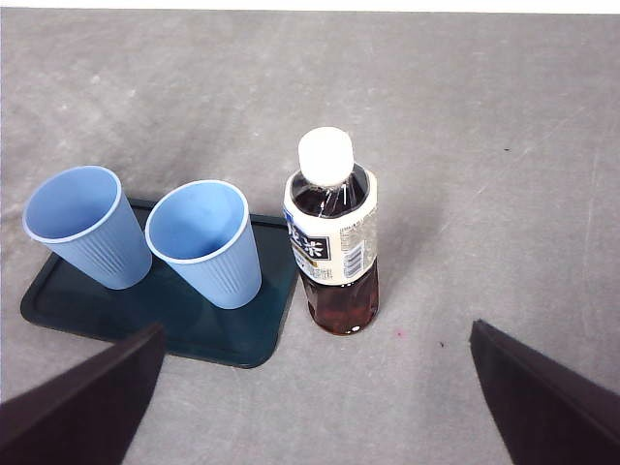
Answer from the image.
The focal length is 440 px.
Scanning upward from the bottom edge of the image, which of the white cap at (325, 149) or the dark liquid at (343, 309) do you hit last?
the white cap
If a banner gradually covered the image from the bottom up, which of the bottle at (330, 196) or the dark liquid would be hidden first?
the dark liquid
